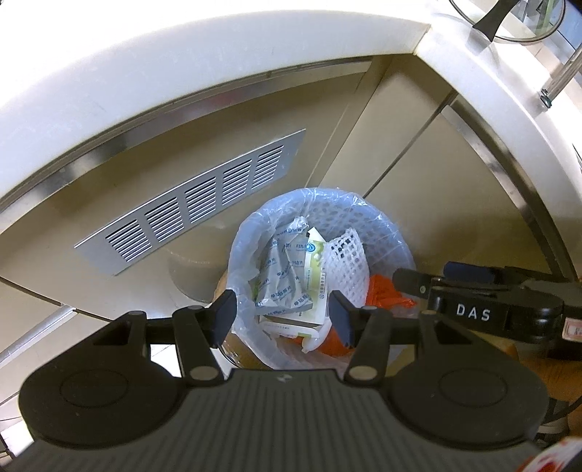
Question: Report the depth value at the point at (198,56). Roughly is fine.
Answer: ~9 centimeters

Question: Is the point at (464,220) further back in the scene than the point at (327,426)?
Answer: yes

Question: In terms of distance to the camera, which is greater: the point at (285,209) or the point at (493,195)?
Answer: the point at (285,209)

Question: Which object has the greater depth, the point at (264,256) or the point at (418,153)?
Answer: the point at (264,256)

Question: Can you measure the point at (493,195) to the point at (264,256)? Roughly is fine.
Answer: ~28 centimeters

Question: distance the point at (285,209) and the point at (198,56)
Roughly is fine.
Answer: ~26 centimeters

